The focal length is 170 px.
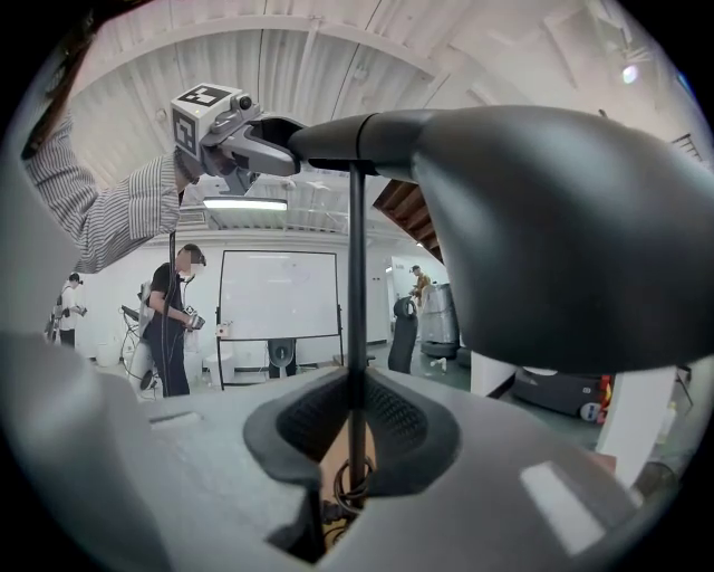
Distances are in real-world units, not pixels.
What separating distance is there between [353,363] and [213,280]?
393.1 centimetres

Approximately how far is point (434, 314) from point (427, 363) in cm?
72.4

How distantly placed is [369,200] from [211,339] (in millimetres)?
3803

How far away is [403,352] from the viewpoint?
3.757 feet

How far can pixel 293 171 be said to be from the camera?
14.9 centimetres

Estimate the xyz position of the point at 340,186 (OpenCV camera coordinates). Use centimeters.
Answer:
(-24.3, -138.8, 216.6)

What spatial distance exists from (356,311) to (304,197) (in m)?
2.962

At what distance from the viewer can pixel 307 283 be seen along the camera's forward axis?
1742 millimetres

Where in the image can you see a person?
(172,313)

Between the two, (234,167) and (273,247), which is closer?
(234,167)

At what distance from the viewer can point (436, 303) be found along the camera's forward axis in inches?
92.95

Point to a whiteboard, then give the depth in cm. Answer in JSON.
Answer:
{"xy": [279, 296], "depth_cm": 160.9}

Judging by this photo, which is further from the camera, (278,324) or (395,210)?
(395,210)

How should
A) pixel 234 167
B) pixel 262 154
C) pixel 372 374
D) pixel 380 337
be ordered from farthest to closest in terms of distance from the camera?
pixel 380 337 → pixel 234 167 → pixel 262 154 → pixel 372 374

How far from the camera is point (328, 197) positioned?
2601 millimetres

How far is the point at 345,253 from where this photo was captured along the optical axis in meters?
3.730

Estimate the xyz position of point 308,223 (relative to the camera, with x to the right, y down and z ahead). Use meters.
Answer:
(-1.057, -1.292, 3.393)

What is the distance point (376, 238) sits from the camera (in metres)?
3.543

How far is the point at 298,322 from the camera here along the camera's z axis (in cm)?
162.5
